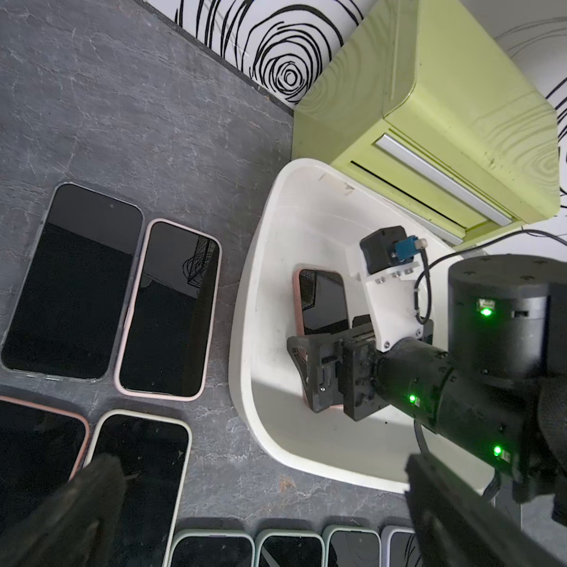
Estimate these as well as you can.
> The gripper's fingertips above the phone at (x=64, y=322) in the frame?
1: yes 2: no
2
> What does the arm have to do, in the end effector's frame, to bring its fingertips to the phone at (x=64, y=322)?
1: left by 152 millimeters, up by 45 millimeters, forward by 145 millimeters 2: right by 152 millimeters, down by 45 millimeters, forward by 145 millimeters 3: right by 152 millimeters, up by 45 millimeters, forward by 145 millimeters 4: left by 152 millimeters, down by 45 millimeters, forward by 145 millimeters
4
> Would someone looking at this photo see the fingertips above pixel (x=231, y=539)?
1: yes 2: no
1
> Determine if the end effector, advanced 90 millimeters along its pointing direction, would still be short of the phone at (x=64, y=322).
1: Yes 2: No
1
